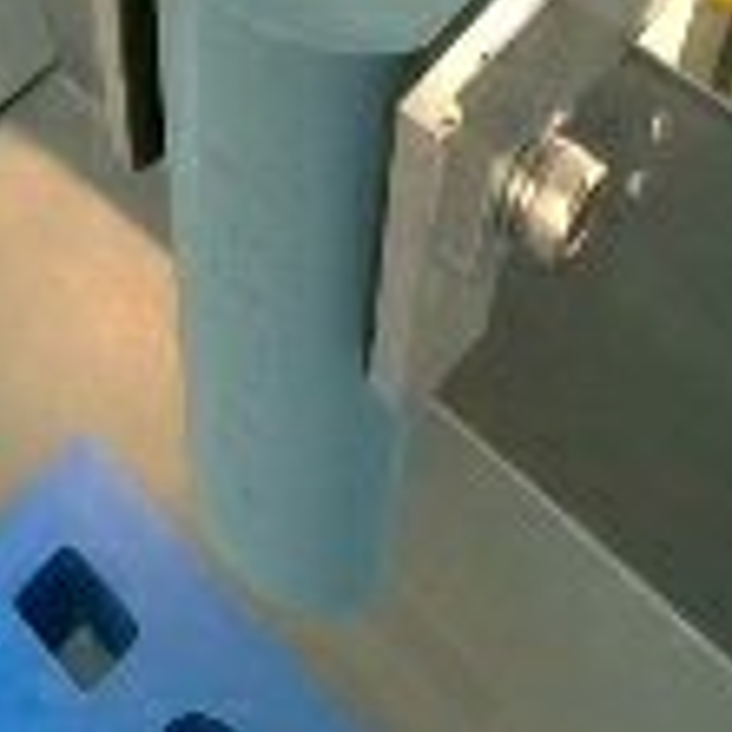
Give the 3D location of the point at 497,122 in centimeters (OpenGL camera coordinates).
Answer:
(1.4, 1.9, -11.4)

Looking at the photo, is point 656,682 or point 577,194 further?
point 656,682

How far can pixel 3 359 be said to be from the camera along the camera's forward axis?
0.484 metres

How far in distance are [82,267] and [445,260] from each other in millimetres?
427

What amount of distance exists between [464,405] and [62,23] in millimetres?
282

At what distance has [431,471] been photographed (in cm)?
48.1

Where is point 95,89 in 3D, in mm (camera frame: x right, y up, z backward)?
(-153, 117, -571)

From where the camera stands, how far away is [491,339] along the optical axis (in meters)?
0.458

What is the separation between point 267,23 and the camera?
11.4 centimetres

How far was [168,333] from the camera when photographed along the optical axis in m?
0.502

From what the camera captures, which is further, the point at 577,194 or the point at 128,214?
the point at 128,214

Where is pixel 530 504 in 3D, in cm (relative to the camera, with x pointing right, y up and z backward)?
(7.3, -4.8, -47.8)

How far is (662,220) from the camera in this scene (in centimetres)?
38.1

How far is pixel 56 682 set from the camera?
1.172ft

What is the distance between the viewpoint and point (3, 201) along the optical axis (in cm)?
53.4

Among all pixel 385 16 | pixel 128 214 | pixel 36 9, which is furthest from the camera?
pixel 36 9

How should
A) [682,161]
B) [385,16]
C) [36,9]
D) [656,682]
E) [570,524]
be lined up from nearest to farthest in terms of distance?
[385,16]
[682,161]
[656,682]
[570,524]
[36,9]

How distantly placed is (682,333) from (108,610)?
230mm

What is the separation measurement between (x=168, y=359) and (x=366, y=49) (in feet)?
1.294

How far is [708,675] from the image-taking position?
1.463ft

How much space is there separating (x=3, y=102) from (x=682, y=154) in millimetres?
377

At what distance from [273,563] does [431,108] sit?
0.261ft

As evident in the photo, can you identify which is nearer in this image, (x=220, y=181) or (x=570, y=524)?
(x=220, y=181)
